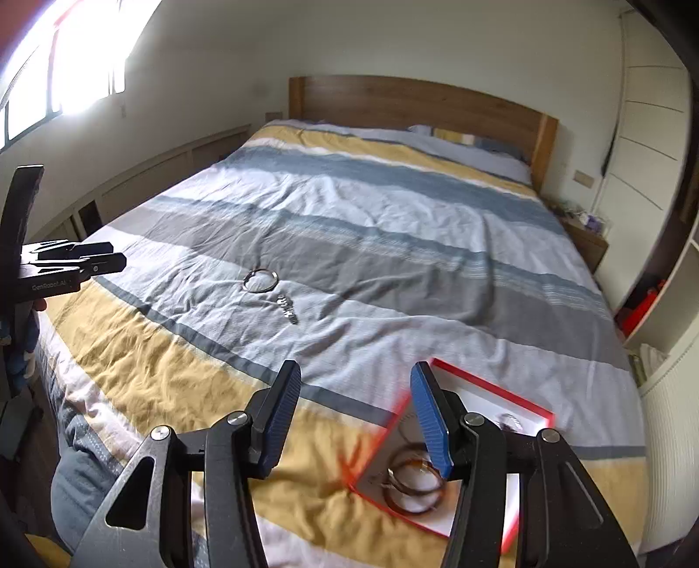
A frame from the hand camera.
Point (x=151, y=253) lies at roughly 21.4 inches from the camera.
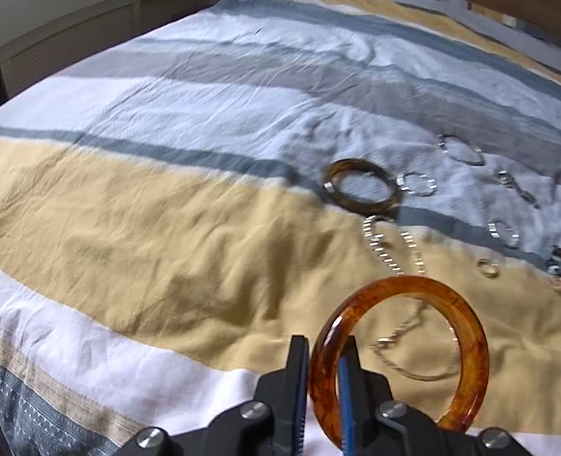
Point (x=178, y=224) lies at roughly 10.7 inches from the camera.
